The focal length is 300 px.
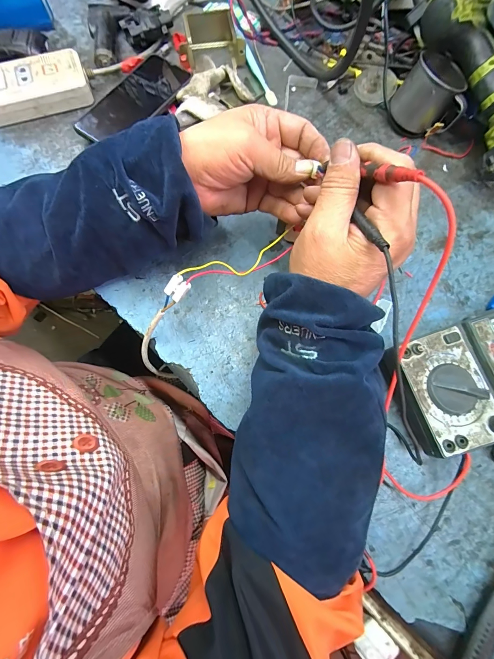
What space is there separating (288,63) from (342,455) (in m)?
0.542

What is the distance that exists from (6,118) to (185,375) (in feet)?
1.387

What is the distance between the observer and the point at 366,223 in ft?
0.656

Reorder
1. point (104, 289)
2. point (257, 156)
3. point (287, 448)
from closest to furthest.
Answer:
point (287, 448) < point (257, 156) < point (104, 289)

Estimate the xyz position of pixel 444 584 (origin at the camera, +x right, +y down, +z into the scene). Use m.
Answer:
(0.181, 0.233, 0.275)

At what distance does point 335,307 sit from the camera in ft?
0.697

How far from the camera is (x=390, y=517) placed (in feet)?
0.947

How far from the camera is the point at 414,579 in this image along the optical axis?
10.90 inches

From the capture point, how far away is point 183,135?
25.0 centimetres

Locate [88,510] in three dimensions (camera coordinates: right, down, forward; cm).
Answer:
(-9.1, 10.3, 17.2)

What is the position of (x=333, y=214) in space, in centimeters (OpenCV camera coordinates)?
(5.9, -7.8, 20.4)

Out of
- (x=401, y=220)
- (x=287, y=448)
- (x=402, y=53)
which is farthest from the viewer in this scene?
(x=402, y=53)

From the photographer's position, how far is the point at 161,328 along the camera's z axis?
33.7 cm

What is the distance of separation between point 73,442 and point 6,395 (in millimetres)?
62

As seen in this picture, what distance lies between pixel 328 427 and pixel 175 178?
0.224 meters

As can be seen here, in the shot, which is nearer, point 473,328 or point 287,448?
point 287,448

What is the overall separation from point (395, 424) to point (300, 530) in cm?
16.3

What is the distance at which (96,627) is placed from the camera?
6.72 inches

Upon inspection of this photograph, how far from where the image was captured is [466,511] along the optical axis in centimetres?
29.3

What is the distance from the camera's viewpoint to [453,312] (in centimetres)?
34.5

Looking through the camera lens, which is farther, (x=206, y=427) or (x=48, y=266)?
(x=206, y=427)

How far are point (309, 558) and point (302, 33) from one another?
0.669 metres

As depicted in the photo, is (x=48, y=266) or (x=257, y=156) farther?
(x=48, y=266)
